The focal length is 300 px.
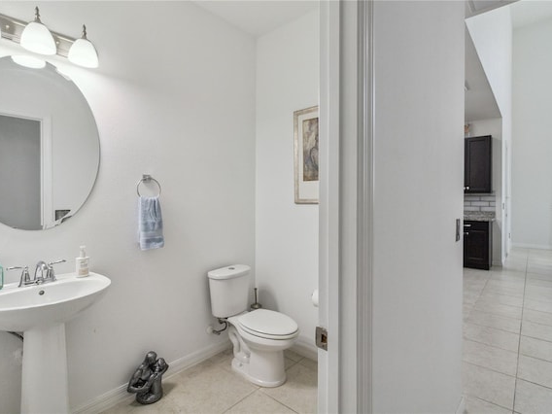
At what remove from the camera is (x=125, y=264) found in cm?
194

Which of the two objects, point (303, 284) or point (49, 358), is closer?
point (49, 358)

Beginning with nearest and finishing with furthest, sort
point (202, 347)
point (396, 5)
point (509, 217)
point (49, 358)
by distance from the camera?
point (396, 5), point (49, 358), point (202, 347), point (509, 217)

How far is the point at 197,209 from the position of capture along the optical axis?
237 cm

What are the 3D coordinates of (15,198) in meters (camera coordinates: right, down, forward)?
(-1.34, -0.04, 1.54)

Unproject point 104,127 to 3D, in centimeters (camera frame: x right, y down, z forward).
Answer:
(-105, -48, 184)

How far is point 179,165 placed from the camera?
2.24 m

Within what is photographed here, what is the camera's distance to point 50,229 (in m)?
1.63

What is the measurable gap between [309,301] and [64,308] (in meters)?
1.71

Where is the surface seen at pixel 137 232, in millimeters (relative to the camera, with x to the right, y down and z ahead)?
(-914, 170, 1986)

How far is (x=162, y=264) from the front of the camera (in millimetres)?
2143

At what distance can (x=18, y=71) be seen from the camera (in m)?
1.55

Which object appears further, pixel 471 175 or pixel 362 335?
pixel 471 175

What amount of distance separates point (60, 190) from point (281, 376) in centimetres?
182

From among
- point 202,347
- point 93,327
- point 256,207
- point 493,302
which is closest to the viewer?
point 93,327

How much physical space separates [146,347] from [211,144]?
1.56 meters

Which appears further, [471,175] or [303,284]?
[471,175]

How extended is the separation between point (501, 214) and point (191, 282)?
203 inches

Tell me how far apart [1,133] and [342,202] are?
5.82 feet

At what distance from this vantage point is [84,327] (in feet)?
5.74

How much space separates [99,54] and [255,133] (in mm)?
1356

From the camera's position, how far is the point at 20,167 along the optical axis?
1579 mm

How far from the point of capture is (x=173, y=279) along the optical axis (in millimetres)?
2208
